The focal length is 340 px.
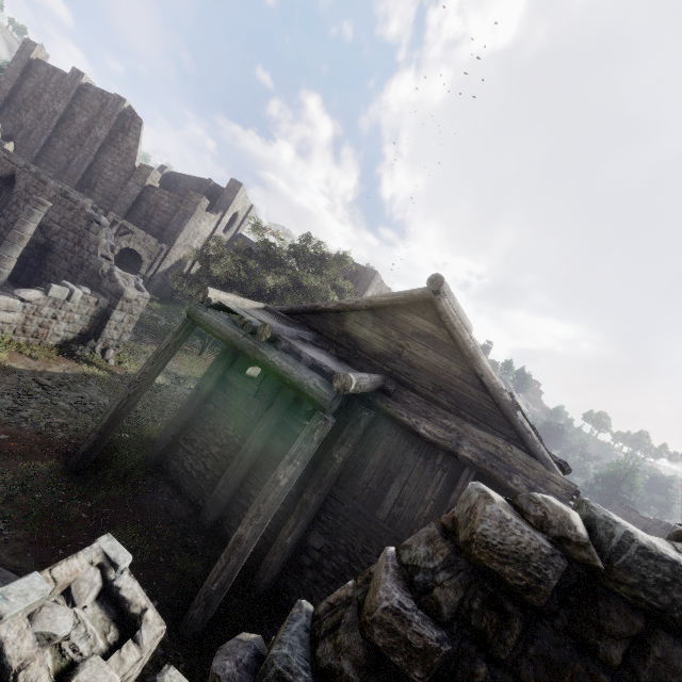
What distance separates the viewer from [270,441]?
356 inches

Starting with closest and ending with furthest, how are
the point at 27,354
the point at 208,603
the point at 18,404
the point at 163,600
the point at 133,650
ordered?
the point at 133,650, the point at 208,603, the point at 163,600, the point at 18,404, the point at 27,354

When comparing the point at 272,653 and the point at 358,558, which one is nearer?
the point at 272,653

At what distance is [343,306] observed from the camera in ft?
31.1

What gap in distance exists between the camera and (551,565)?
2516mm

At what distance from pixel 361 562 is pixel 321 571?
100 centimetres

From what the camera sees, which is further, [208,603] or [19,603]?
[208,603]

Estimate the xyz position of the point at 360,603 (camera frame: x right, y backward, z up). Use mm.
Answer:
(177, -3061, -2358)

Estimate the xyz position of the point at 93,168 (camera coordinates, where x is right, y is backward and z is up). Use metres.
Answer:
(-21.65, -29.80, 15.04)

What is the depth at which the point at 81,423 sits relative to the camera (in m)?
9.88

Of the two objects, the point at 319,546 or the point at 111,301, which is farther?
the point at 111,301

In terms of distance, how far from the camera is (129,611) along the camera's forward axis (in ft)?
13.0

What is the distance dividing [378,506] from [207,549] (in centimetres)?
417

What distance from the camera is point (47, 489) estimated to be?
731 centimetres

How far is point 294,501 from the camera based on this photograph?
844cm

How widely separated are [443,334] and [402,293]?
4.83ft

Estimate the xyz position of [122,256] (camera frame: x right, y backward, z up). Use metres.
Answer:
(-19.02, -29.62, 7.36)

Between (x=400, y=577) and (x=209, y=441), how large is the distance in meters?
8.05

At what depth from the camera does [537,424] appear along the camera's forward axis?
69938mm

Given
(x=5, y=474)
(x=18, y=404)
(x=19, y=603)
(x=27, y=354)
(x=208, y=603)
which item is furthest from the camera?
(x=27, y=354)

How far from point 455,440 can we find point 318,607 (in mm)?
5062

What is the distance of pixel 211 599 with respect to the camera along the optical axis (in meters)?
6.12

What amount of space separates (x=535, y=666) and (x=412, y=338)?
662 centimetres
